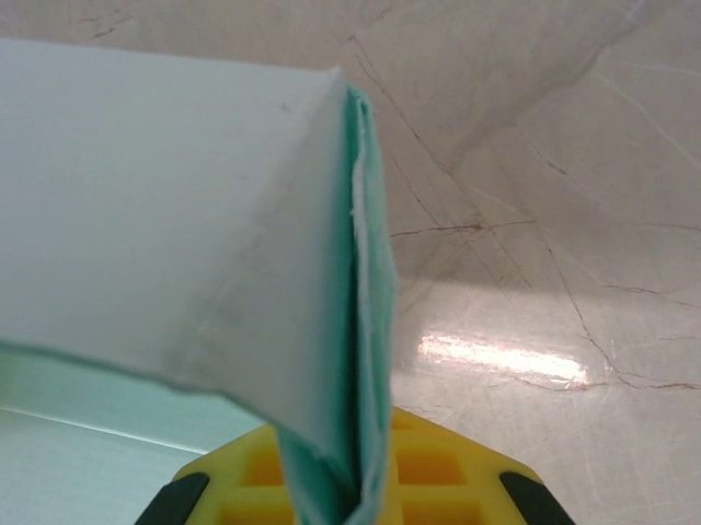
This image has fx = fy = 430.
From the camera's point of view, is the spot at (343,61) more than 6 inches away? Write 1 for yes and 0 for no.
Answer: 0
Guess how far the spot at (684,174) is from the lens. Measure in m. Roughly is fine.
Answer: Roughly 0.09 metres from the viewpoint.
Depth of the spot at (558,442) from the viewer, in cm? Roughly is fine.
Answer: Estimated at 13 centimetres.
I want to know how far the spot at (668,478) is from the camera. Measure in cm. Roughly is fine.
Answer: 12 centimetres or so.
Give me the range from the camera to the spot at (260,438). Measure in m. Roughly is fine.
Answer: 0.07 metres from the camera.
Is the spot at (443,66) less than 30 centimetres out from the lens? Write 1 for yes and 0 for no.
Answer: 1
